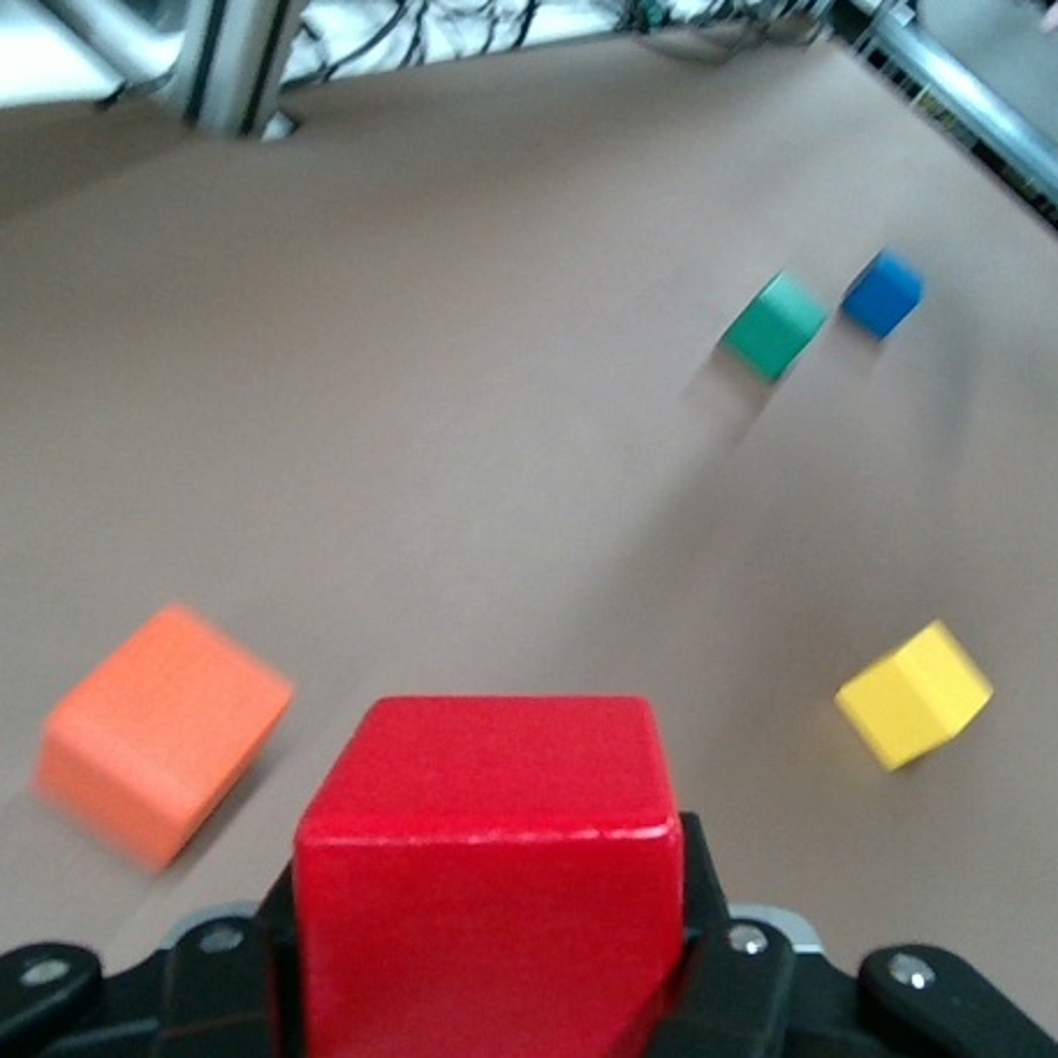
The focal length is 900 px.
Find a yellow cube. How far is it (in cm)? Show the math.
Location: (917, 695)
Edge pixels: (864, 737), (969, 658)
Apparent size = √((969 − 864)² + (737 − 658)²) = 131 px
True size ≈ 7.0 cm
Distance = focal length × true size / apparent size = 900 × 7.0 / 131 = 48.1 cm
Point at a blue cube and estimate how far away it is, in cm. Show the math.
Location: (887, 290)
Edge pixels: (862, 323), (908, 265)
Apparent size = √((908 − 862)² + (323 − 265)²) = 74 px
True size ≈ 6.0 cm
Distance = focal length × true size / apparent size = 900 × 6.0 / 74 = 73.0 cm
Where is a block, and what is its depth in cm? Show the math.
Location: (491, 843)
Edge pixels: (295, 879), (681, 879)
Apparent size = 681 − 295 = 386 px
True size ≈ 4.8 cm
Distance = focal length × true size / apparent size = 900 × 4.8 / 386 = 11.2 cm
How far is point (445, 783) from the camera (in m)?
0.122
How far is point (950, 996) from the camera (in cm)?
10.1
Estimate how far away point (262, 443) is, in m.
0.401
